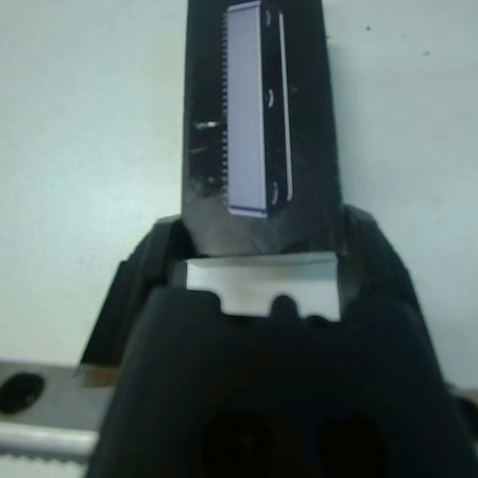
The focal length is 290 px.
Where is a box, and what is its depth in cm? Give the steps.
Pixel: (261, 181)
Opposite edges: (184, 127), (334, 127)
Size in pixels = 334 - 184 = 150 px
True size ≈ 5.5 cm
Depth = focal length * true size / size in pixels = 290 * 5.5 / 150 = 10.6 cm
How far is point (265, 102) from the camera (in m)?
0.11
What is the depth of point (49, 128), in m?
0.15
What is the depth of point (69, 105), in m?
0.15
